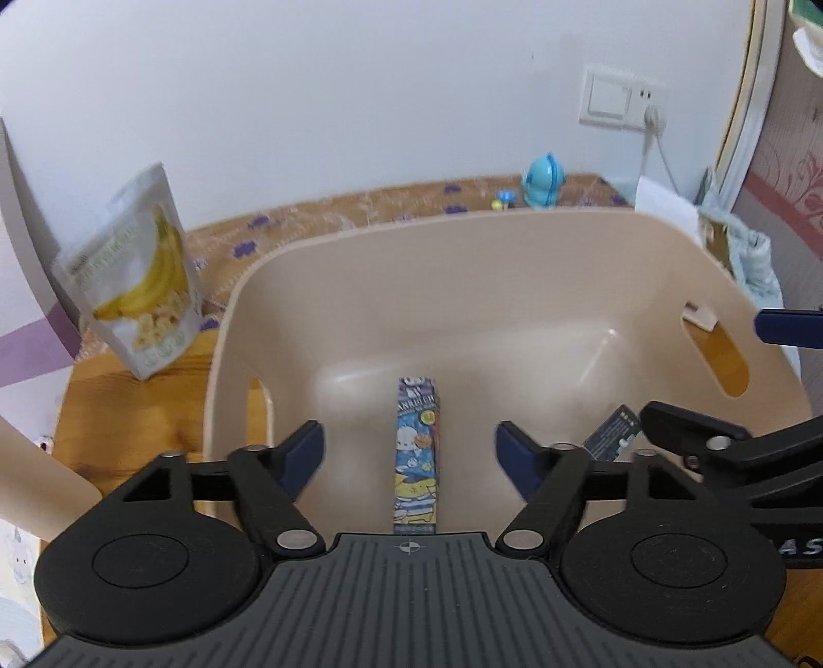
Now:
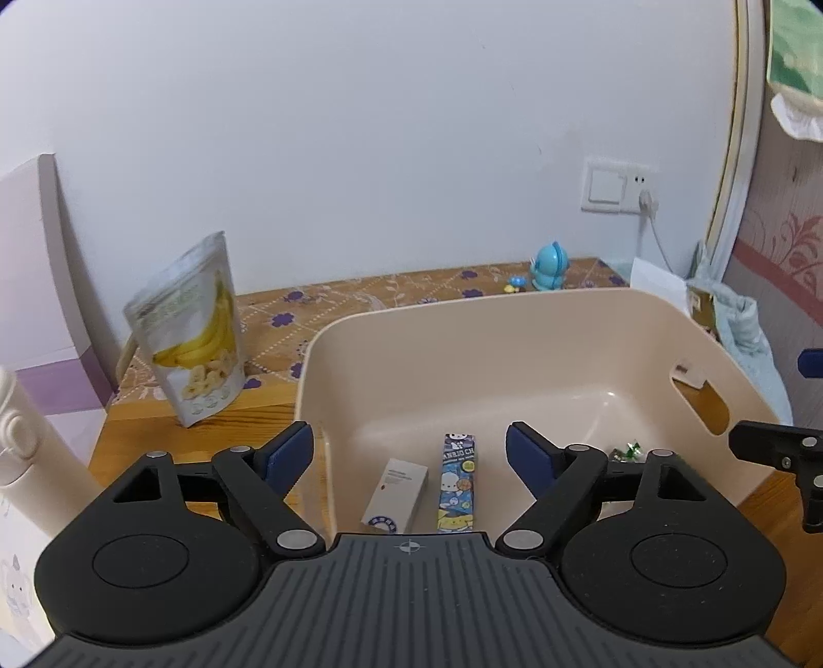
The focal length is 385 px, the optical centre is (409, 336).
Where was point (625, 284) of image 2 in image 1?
[629, 205]
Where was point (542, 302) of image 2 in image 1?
[535, 224]
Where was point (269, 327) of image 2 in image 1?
[230, 259]
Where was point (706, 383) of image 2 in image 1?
[717, 325]
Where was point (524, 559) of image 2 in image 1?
on the gripper
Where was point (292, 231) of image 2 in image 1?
[252, 152]
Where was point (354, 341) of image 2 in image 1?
[296, 275]
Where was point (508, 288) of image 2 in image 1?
[496, 204]
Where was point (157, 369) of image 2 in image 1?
[99, 324]
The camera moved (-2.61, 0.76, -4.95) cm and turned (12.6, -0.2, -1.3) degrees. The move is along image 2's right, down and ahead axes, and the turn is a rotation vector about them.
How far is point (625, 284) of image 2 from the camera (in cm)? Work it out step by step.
Match in image 1: (629, 205)
Lens distortion: too large to triangulate
Depth by eye ~ 54.2 cm
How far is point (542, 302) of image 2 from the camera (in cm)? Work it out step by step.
Match in image 1: (535, 224)
Lens distortion: too large to triangulate
Depth by eye ~ 28.5 cm
